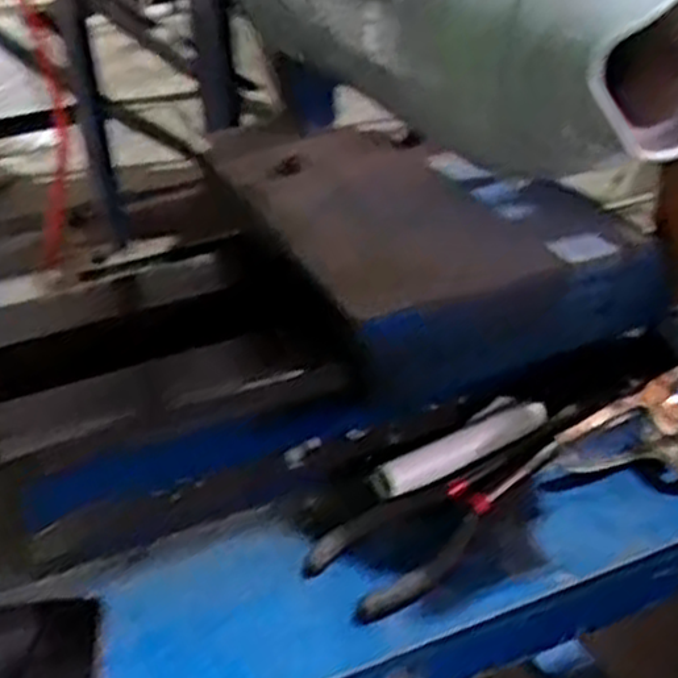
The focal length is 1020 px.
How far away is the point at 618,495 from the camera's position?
0.585 m

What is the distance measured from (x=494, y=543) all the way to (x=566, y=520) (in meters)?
0.046

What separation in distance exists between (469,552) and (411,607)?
4.9 centimetres

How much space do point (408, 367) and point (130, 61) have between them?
4.993 feet

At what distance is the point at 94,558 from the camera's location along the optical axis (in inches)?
21.88

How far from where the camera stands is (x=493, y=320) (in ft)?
1.966

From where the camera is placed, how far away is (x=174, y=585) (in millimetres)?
532

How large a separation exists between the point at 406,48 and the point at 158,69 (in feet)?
5.065

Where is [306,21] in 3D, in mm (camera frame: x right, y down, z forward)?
(-19, -181, 577)

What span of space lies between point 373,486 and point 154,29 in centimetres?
142.4

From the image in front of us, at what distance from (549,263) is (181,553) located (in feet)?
0.854

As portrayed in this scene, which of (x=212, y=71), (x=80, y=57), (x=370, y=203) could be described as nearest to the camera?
(x=370, y=203)

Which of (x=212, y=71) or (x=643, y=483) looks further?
(x=212, y=71)

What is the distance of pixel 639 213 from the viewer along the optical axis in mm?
661

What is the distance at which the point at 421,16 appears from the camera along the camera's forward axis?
0.452 meters

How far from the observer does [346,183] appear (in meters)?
0.688

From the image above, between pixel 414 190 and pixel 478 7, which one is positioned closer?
pixel 478 7

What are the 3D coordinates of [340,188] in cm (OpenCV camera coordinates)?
(0.1, -10.1, 68.1)

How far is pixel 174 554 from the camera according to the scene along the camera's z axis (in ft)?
1.823

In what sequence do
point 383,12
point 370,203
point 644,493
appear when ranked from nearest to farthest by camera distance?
point 383,12 < point 644,493 < point 370,203

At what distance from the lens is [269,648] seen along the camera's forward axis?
1.653 feet

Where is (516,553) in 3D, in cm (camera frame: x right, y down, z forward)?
(9.6, 11.6, 55.4)

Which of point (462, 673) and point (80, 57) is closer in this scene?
point (462, 673)
